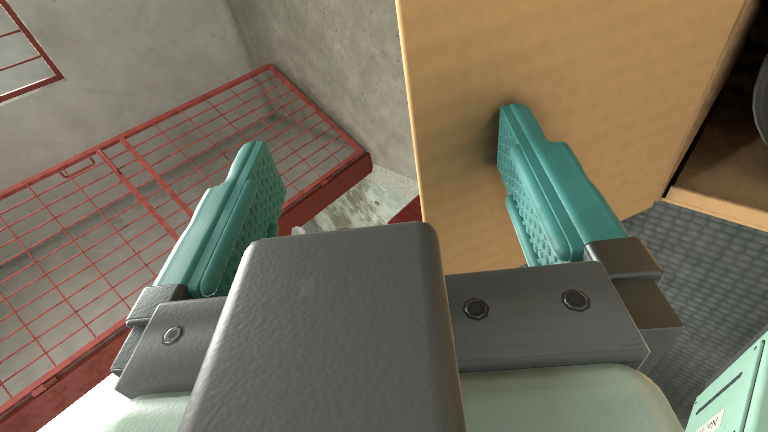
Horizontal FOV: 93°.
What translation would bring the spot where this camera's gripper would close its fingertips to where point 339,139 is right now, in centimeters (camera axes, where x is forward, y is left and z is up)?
(222.1, 28.9, 47.0)

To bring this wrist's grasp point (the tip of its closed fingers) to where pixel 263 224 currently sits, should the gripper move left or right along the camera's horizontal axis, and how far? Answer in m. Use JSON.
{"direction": "left", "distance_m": 0.046}

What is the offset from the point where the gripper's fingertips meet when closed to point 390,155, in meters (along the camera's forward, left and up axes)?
(1.944, -0.037, 0.320)

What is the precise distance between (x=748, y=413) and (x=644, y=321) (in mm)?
431

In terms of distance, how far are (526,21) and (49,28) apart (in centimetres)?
250.7

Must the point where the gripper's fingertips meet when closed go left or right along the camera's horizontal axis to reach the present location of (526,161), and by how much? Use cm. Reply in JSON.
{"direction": "right", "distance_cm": 4.4}

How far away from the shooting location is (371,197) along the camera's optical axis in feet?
8.363

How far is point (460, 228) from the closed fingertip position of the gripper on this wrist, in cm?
5.4

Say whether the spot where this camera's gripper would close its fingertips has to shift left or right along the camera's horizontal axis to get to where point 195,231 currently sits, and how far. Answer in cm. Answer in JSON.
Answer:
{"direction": "left", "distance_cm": 5.8}

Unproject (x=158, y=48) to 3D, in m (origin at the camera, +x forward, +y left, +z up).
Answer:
(2.138, 1.317, 0.979)

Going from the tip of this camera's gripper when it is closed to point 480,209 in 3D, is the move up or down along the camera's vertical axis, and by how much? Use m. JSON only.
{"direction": "down", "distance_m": 0.024}

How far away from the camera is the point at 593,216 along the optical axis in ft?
0.302

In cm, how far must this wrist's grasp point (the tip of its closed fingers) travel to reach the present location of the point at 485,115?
4.4

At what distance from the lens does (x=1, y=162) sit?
72.25 inches

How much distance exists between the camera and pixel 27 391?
1361 mm

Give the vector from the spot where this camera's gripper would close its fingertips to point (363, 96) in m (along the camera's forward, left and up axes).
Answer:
(1.792, 0.109, 0.609)

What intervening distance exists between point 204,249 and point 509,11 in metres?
0.122

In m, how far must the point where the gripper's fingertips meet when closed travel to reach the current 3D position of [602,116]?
0.102

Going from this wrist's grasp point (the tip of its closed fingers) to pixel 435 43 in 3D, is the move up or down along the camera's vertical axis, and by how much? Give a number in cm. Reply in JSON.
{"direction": "up", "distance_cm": 2.8}

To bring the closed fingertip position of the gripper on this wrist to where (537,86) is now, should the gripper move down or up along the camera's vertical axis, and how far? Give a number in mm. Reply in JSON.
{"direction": "up", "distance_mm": 23}
